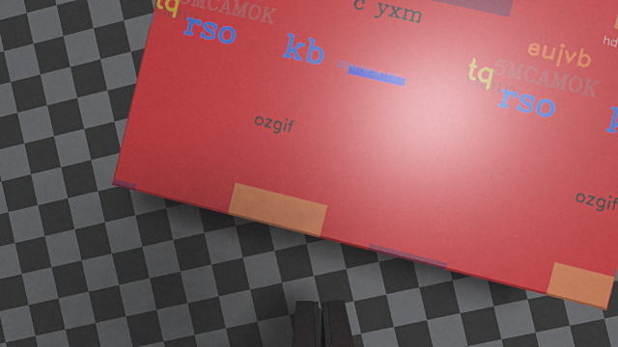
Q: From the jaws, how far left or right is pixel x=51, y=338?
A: left by 10.9 cm
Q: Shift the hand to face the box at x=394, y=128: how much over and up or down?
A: right by 2.1 cm, then up by 6.3 cm
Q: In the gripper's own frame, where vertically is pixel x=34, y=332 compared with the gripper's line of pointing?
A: down by 2.9 cm
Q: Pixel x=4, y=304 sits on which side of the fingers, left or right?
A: left
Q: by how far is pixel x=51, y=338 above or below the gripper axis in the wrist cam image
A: down by 3.1 cm
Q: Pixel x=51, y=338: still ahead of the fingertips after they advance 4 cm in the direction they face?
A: nope
